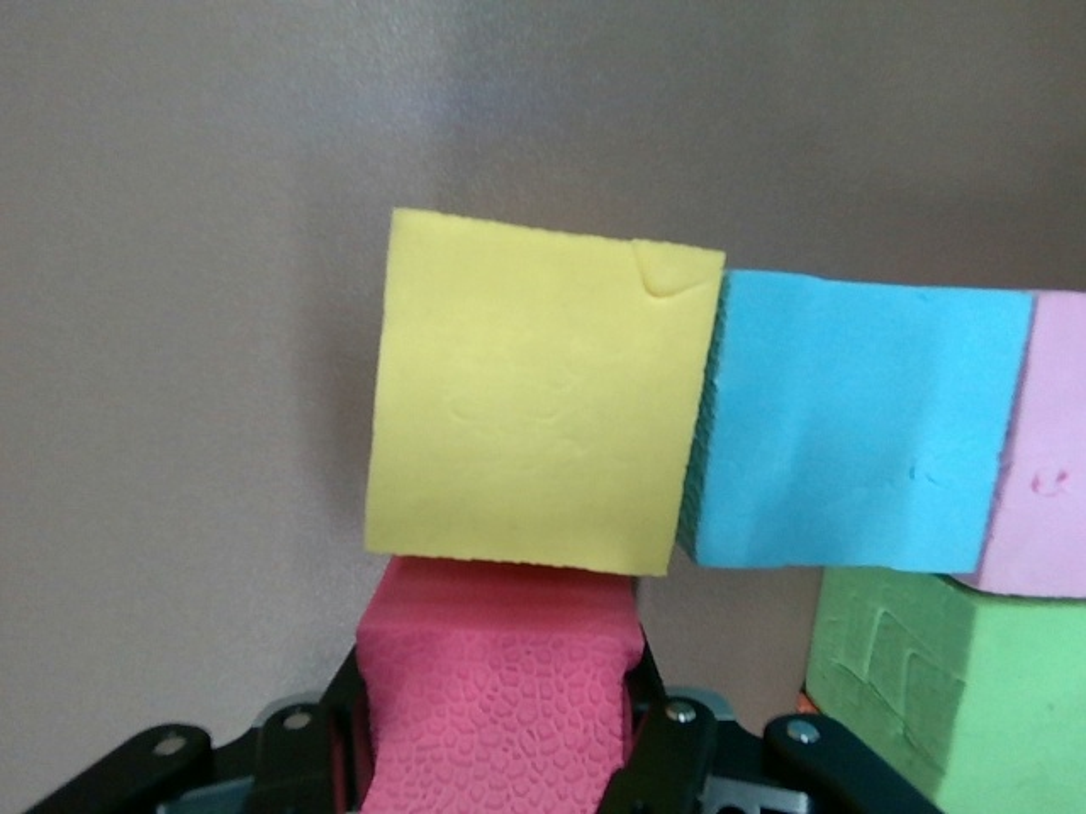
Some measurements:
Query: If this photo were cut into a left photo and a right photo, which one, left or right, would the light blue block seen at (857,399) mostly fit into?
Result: Right
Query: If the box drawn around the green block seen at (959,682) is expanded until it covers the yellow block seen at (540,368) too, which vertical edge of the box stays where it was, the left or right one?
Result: Right
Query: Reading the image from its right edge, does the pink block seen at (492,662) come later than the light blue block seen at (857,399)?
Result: Yes
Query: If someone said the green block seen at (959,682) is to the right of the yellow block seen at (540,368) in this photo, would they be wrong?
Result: No
